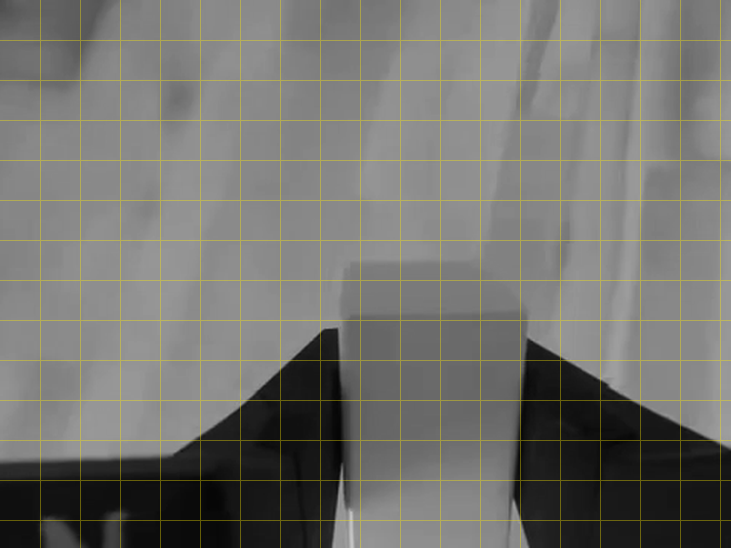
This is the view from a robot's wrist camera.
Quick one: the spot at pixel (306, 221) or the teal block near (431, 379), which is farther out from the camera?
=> The spot at pixel (306, 221)
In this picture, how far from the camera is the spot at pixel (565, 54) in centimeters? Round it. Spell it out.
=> Thirty-five centimetres
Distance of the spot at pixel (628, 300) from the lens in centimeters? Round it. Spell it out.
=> Thirty centimetres
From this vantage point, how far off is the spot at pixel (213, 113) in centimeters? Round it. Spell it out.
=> Thirty-eight centimetres
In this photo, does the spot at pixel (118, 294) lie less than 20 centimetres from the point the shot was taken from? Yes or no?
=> No
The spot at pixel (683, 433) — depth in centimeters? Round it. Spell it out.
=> Six centimetres
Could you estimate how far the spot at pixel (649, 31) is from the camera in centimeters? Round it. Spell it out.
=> Thirty-five centimetres
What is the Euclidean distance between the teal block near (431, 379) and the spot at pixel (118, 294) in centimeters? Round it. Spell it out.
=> Thirty-two centimetres
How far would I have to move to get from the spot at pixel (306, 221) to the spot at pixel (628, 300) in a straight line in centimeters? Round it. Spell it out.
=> Twenty-two centimetres
